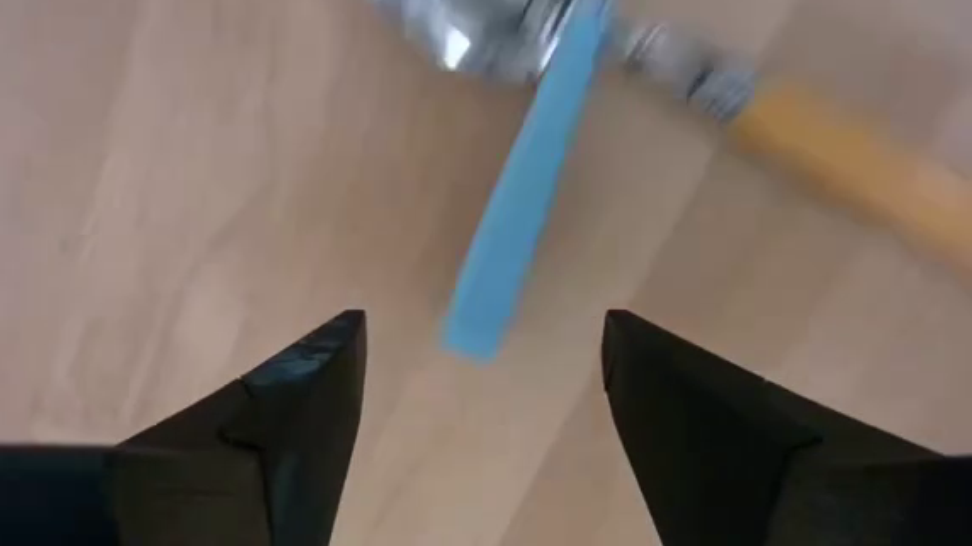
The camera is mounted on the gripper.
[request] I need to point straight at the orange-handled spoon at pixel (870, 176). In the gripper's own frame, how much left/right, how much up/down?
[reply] Right 96 millimetres, up 26 millimetres
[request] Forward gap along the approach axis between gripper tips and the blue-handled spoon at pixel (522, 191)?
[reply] About 30 millimetres
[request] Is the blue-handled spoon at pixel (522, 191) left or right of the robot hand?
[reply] Right
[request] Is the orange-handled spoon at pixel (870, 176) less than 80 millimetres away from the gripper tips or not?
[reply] No
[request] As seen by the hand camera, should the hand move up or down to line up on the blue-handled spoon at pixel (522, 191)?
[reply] Up
